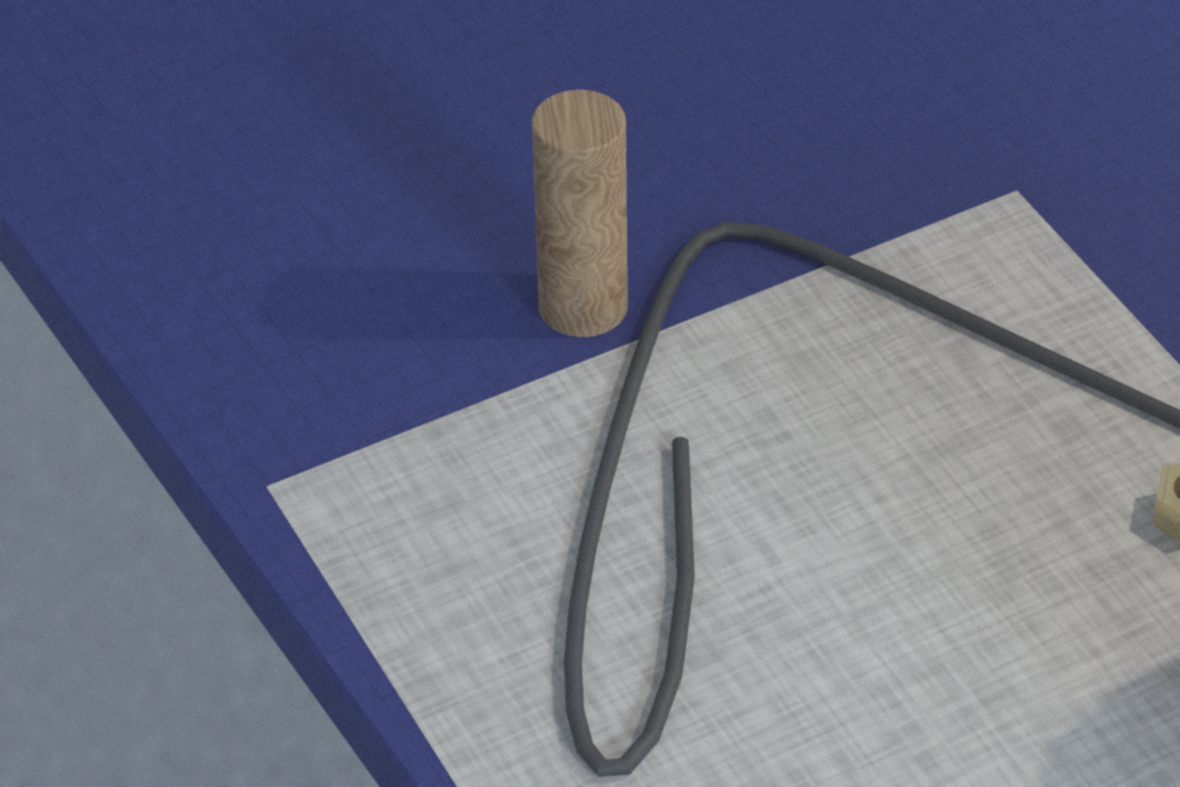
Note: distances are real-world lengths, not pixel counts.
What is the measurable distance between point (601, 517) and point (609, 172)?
0.12 metres

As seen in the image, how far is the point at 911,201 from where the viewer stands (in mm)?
1215

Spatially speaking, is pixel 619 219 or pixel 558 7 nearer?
pixel 619 219

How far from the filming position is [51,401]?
2.30 meters

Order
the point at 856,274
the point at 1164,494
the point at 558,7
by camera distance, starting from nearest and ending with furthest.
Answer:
the point at 1164,494, the point at 856,274, the point at 558,7

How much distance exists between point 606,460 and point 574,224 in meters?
0.08

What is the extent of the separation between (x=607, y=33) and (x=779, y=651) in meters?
0.32

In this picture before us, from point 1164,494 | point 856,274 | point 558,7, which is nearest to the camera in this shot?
point 1164,494

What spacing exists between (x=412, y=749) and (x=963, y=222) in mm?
311

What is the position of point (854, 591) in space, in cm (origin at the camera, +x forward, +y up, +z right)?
(108.4, -6.6, 8.8)

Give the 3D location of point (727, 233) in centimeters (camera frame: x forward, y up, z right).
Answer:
(119.8, 5.9, 5.1)

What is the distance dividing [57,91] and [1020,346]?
0.39m

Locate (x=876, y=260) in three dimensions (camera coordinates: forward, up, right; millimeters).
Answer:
(1193, 49, 105)

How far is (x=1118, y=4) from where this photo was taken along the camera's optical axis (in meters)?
1.29

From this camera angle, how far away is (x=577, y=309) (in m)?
1.16

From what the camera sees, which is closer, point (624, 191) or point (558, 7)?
point (624, 191)

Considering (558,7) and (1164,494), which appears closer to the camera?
(1164,494)

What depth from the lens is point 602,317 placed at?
1.16 m

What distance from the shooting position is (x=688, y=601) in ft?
3.53

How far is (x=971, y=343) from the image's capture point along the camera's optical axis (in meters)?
1.16

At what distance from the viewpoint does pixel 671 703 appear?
1047 millimetres

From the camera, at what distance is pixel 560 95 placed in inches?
44.22

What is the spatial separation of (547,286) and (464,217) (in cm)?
6.9
